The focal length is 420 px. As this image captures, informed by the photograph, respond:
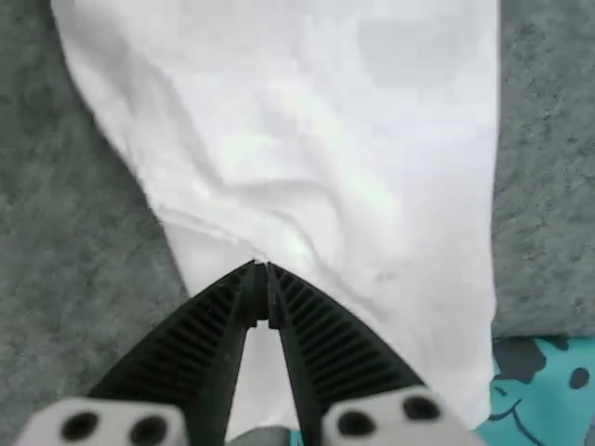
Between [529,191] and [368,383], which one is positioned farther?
[529,191]

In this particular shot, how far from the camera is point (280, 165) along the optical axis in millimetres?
144

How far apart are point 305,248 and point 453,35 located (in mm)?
89

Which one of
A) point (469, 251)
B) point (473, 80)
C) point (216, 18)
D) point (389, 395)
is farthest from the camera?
point (469, 251)

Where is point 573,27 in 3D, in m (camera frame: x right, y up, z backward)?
(0.097, 0.066, -0.145)

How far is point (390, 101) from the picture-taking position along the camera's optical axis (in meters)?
0.148

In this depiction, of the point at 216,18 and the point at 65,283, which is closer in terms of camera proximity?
the point at 216,18

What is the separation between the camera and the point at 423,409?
79mm

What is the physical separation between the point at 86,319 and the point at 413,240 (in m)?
0.133

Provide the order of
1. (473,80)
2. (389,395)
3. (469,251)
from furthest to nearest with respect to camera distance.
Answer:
1. (469,251)
2. (473,80)
3. (389,395)

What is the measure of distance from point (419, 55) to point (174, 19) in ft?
0.262

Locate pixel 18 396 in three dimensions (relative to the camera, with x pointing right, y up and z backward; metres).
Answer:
(-0.118, -0.077, -0.181)

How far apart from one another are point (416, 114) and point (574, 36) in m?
0.060

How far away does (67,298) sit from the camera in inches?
6.50

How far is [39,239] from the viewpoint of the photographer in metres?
0.154

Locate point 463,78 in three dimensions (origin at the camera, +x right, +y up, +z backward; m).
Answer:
(0.060, 0.049, -0.148)

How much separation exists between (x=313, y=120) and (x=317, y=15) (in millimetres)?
32

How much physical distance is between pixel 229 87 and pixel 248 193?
0.116ft

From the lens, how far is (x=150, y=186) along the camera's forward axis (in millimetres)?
142

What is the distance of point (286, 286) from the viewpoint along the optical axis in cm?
12.2

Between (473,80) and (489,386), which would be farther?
(489,386)

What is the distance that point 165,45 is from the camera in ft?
0.414

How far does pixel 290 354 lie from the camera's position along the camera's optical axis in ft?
0.314
